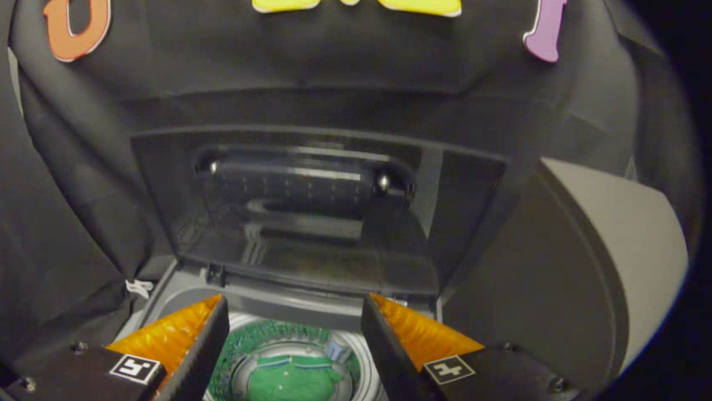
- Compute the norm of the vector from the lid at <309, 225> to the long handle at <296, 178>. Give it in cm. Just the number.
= 6.5
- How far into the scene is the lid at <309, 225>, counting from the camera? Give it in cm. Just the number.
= 26.5
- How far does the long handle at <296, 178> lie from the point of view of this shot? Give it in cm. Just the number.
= 22.1
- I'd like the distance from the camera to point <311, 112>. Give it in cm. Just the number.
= 49.8
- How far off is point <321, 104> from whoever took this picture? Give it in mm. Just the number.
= 490
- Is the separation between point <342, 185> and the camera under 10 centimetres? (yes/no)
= no
